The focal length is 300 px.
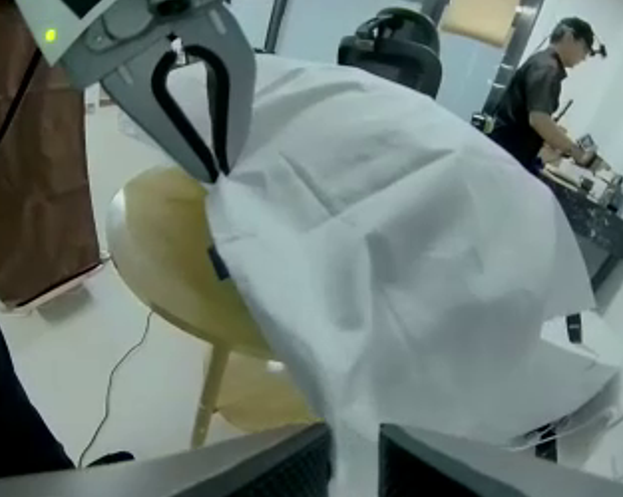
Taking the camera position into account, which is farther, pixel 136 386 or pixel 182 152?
pixel 136 386

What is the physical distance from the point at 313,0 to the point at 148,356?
3.525 metres

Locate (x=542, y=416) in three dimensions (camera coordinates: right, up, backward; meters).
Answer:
(0.763, -0.561, -0.732)

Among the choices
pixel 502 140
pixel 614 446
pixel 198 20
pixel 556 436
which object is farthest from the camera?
pixel 502 140

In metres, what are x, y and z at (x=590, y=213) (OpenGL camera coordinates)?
(1.096, 0.168, -0.898)

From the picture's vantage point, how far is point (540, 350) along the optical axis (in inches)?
26.94

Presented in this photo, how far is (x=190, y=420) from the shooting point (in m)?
0.829

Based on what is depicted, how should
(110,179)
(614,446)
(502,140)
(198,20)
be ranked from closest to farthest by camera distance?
(198,20) < (614,446) < (502,140) < (110,179)

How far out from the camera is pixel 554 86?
111.8 cm

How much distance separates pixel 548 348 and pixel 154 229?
3.195ft

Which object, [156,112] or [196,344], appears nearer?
[156,112]

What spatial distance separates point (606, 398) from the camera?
627 millimetres

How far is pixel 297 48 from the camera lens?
3.049 metres

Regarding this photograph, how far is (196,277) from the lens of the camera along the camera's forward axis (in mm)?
307

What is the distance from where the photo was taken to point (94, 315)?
3.455 feet

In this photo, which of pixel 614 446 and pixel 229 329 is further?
pixel 614 446

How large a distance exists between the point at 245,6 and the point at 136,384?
4.048m

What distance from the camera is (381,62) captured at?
0.842 metres

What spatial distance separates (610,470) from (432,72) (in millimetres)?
1233

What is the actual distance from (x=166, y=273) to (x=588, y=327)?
1.162 meters

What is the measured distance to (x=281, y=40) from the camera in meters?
3.108

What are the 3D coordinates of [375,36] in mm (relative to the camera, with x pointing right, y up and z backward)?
(170, 637, -795)

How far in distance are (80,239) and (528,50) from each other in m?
2.971
